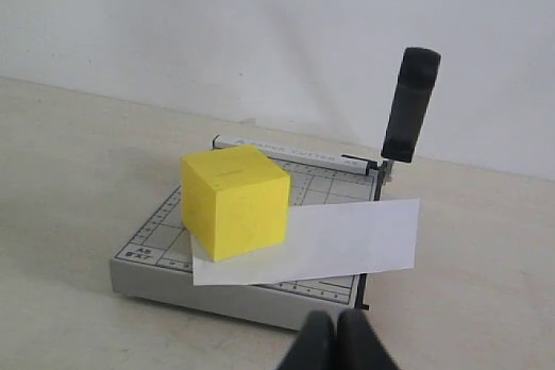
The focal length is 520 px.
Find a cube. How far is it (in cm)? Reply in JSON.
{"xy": [235, 189], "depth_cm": 36.2}
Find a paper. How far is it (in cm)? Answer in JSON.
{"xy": [343, 239], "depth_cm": 42.8}
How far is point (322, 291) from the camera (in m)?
0.371
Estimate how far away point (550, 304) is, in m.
0.452
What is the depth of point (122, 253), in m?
0.381
